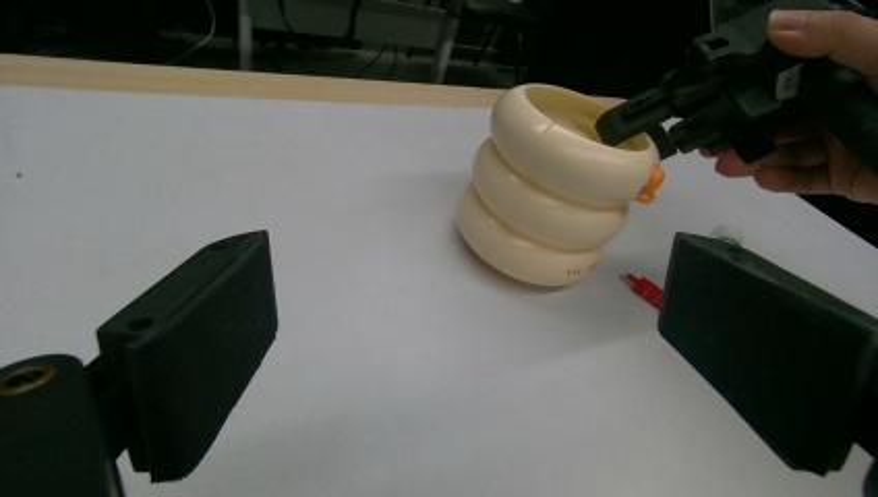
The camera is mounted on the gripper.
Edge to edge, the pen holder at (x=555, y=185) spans 3.7 inches.
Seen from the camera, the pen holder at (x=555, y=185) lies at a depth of 9.3 inches.
